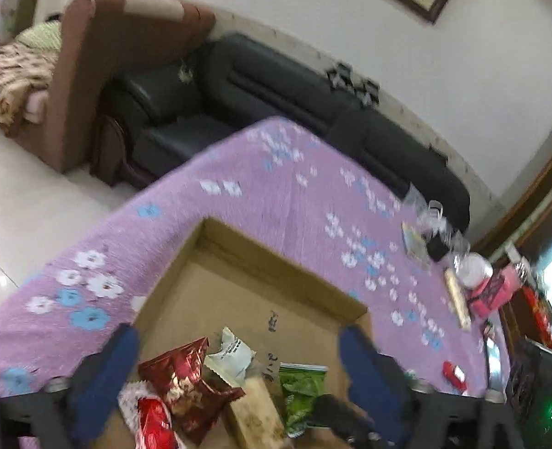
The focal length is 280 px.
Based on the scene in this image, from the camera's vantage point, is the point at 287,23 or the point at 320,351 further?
the point at 287,23

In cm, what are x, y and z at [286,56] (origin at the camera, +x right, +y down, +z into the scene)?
(9.5, -100.3, 146.3)

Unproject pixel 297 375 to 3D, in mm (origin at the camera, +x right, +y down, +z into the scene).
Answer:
(20, 118, 199)

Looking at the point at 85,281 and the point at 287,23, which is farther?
the point at 287,23

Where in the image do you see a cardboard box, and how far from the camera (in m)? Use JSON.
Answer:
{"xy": [265, 253], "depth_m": 0.272}

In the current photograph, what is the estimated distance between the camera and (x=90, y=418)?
54mm

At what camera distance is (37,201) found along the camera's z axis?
934mm

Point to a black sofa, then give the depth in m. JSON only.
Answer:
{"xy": [243, 84], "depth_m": 1.403}

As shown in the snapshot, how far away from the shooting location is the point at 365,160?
1454 millimetres

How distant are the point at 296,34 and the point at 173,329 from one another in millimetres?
1774

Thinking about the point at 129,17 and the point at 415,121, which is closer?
the point at 129,17

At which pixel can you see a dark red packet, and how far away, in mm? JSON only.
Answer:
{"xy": [184, 381], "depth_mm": 149}

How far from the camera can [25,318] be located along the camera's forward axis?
13.1 centimetres

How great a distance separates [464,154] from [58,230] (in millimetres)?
2298

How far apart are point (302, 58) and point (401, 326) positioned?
162.7 centimetres

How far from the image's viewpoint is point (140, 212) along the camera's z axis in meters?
0.26

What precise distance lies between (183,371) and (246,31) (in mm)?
1874

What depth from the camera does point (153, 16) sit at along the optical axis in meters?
0.93

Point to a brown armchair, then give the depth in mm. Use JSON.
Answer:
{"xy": [83, 69], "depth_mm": 812}

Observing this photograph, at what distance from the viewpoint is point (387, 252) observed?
0.49 meters

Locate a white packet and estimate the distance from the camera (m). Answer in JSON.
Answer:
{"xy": [231, 351], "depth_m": 0.183}

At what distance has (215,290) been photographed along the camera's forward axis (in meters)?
0.25
